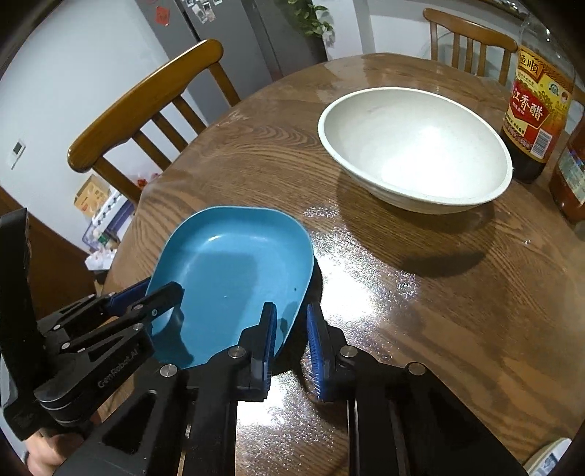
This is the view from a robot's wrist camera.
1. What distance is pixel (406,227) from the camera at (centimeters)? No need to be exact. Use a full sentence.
Seen from the camera, pixel (406,227) lies at a depth of 15 cm.
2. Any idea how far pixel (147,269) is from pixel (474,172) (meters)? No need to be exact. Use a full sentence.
Pixel (147,269) and pixel (474,172) sit about 0.31 m from each other.
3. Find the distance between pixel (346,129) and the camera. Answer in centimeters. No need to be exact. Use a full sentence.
The depth of pixel (346,129) is 16 cm.
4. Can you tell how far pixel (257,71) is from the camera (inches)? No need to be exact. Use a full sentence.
The z-distance from the camera to pixel (257,71) is 32 in.
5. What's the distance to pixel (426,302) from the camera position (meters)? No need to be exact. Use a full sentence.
In this image, the depth of pixel (426,302) is roughly 0.12 m.
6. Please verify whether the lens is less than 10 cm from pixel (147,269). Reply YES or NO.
NO
